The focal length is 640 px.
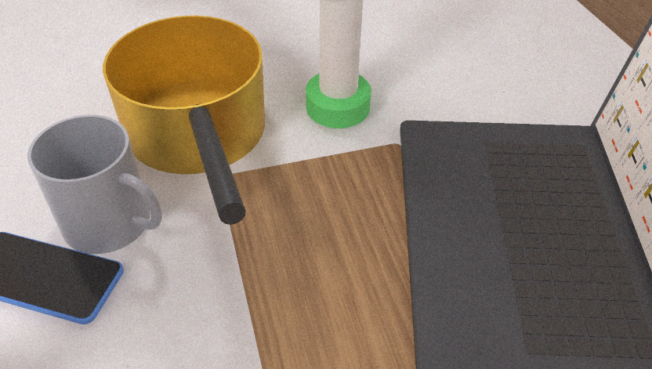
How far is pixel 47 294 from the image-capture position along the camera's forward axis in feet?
1.92

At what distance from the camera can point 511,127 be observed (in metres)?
0.74

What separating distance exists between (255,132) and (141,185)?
181 millimetres

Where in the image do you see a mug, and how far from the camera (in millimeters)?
(100,197), 576 millimeters

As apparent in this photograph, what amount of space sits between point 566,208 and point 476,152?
114 millimetres

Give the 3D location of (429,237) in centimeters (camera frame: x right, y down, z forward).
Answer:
(10.2, 5.2, 63.0)

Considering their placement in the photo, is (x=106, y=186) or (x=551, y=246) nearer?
(x=106, y=186)

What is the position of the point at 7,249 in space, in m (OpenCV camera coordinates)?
(-0.309, 0.063, 0.619)

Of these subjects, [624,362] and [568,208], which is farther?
[568,208]

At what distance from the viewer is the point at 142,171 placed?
0.70m

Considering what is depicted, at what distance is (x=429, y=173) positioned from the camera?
691 mm

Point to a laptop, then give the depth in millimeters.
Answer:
(537, 237), 631 millimeters

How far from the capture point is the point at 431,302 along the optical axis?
0.58 m

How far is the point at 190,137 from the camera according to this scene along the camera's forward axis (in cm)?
66.2

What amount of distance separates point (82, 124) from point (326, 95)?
0.27m

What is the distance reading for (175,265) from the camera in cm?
61.9

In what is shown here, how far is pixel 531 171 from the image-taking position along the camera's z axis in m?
0.69

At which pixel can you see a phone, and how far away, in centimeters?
(51, 277), 59.8 centimeters

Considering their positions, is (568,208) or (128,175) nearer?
(128,175)

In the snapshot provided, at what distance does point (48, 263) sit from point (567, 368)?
479 millimetres

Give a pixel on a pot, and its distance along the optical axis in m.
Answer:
(186, 78), 0.805 m
